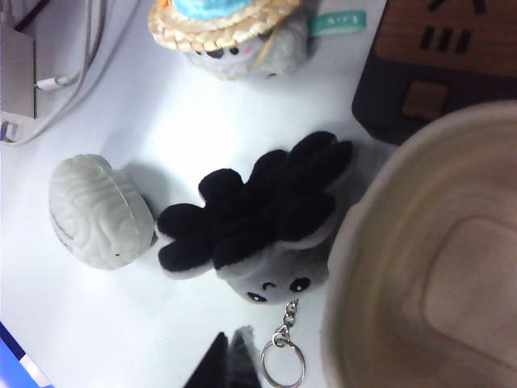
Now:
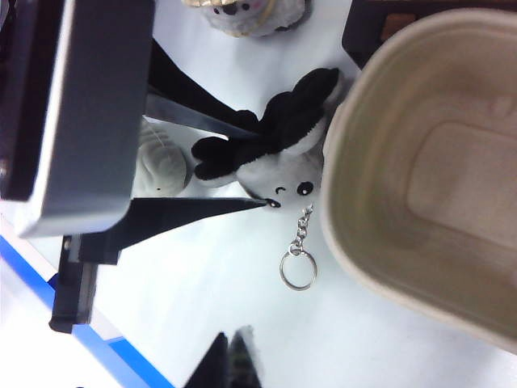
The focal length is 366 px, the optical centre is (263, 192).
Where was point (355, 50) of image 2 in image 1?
[370, 121]
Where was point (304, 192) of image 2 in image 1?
[299, 288]
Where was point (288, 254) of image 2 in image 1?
[272, 344]
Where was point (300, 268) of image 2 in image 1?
[285, 363]
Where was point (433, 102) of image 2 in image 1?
[461, 191]
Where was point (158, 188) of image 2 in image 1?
[117, 254]
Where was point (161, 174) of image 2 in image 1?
[121, 237]
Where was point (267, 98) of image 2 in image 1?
[256, 153]
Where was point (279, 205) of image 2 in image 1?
[265, 300]
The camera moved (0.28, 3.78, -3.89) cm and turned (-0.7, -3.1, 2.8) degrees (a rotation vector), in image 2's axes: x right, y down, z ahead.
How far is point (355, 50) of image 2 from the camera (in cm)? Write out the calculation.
Match in image 1: (370, 121)
Lens distortion: small
Corrected for the turn = (370, 121) rotated by (0.7, 3.1, -2.8) degrees = (388, 109)
Shift in y = 109 - 50 = 59 px
Pixels from centre = 109 - 192 = -83 px
Depth = (focal length * move down - pixels from centre * move ahead) / shift = (366 * 3.78 - (-83) * (-3.89)) / 59 = (1383.48 - 322.87) / 59 = 1060.61 / 59 = 18.0 cm
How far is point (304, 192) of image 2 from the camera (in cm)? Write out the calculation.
Match in image 1: (299, 288)
Lens distortion: small
Corrected for the turn = (299, 288) rotated by (0.7, 3.1, -2.8) degrees = (324, 282)
Shift in y = 282 - 192 = 90 px
Pixels from centre = 282 - 192 = 90 px
Depth = (focal length * move down - pixels from centre * move ahead) / shift = (366 * 3.78 - 90 * (-3.89)) / 90 = (1383.48 - (-350.1)) / 90 = 1733.58 / 90 = 19.3 cm
